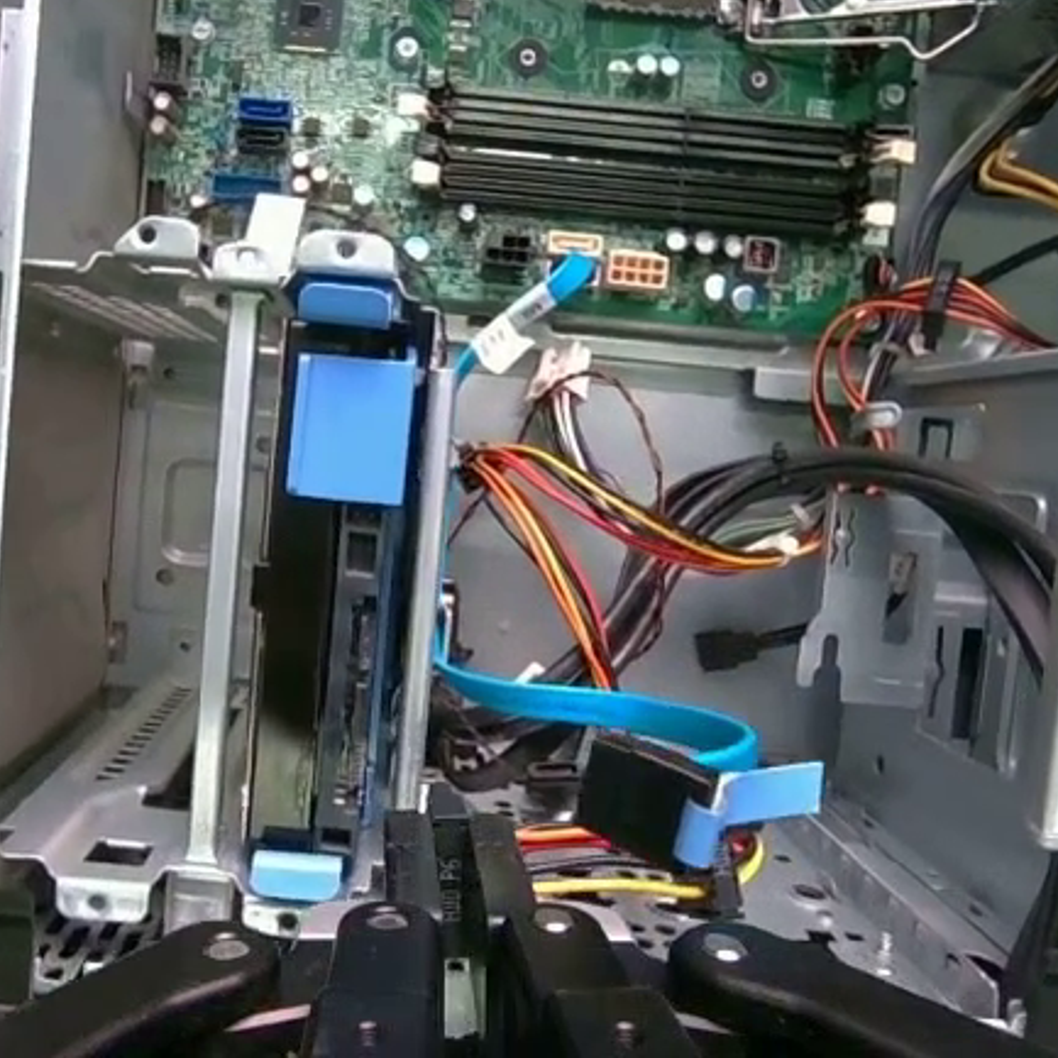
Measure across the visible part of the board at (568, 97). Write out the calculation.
Physical span ≈ 22.4 cm
Edge pixels: (163, 59), (876, 126)
Apparent span = √((876 - 163)² + (126 - 59)²) = 716 px
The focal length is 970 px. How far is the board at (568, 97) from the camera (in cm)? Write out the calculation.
Distance from the camera = focal length × physical span / apparent span = 970 × 22.4 / 716 = 30.3 cm
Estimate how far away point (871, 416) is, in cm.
28.9
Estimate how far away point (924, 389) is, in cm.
28.6
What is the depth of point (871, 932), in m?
0.222
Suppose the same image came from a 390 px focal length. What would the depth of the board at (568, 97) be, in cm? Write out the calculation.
Distance from the camera = focal length × physical span / apparent span = 390 × 22.4 / 716 = 12.2 cm
